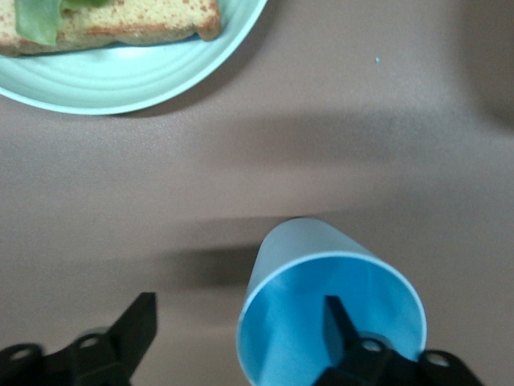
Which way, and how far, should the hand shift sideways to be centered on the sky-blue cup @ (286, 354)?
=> Right by 2.4cm
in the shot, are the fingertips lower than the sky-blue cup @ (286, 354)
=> No
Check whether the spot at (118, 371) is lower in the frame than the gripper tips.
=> Yes
